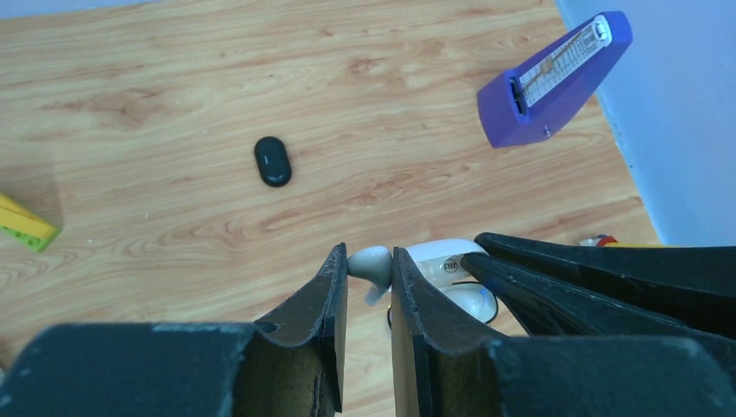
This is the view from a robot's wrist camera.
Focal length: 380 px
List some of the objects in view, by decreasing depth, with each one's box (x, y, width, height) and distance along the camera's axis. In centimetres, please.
black oval object: [254, 136, 38, 51]; 46.3 cm
yellow green block: [0, 227, 61, 26]; 40.9 cm

